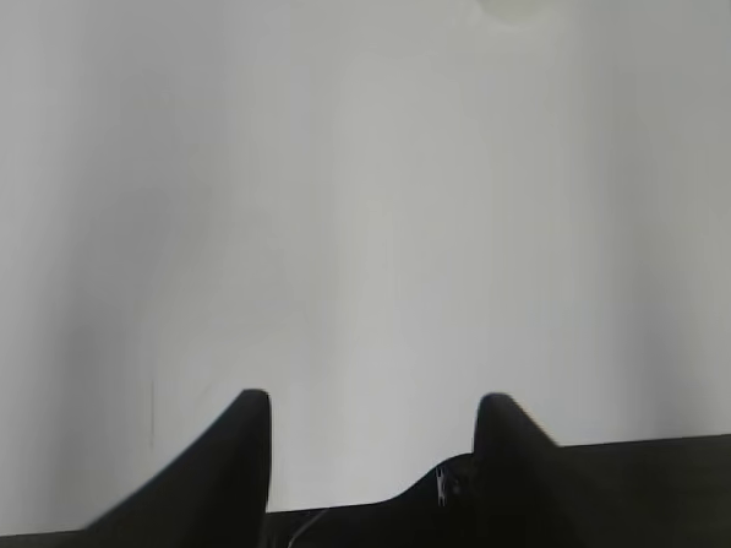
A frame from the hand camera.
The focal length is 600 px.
Input: closest to cam between the surface at (x=693, y=272) and the surface at (x=207, y=457)? Reply in plain English.
Output: the surface at (x=207, y=457)
Input: Is the surface at (x=350, y=531) less than 60 cm out from the lens? True or false?
Output: true
Input: Along the viewing direction, how far away is the surface at (x=705, y=443) (centimetres)? Reply in plain English.
Output: The camera is 41.0 cm from the surface at (x=705, y=443).
Input: The surface at (x=380, y=278) is how far from the camera (centimetres)? Reply in plain English.
Output: About 40.3 cm from the camera.
Input: How far away does the surface at (x=437, y=310) sit from the point where this was shot (centimetres)? Reply in plain English.
Output: Roughly 40.4 cm.
Input: Measure the surface at (x=380, y=278) to the surface at (x=207, y=457), straight line. Report lengths in centimetres. Reply in plain English.
Output: Looks like 31.5 cm.
Input: Between the surface at (x=693, y=272) and the surface at (x=437, y=310), what's the distance (centimetres)? Reply in plain English.
Output: About 19.2 cm apart.
